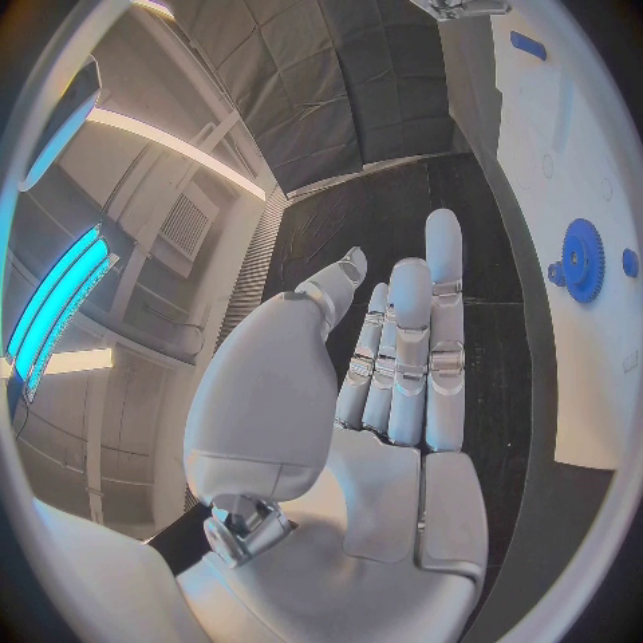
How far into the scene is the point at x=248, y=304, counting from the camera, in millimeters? The camera is 1338 mm from the point at x=248, y=304.
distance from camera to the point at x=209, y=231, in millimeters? Approximately 1894 mm.
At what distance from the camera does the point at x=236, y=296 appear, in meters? 1.475 m.
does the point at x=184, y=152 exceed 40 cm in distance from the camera yes
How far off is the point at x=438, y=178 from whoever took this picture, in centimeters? Close to 81.2 cm.
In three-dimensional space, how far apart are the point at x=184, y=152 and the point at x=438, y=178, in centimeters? I get 170.9 cm.
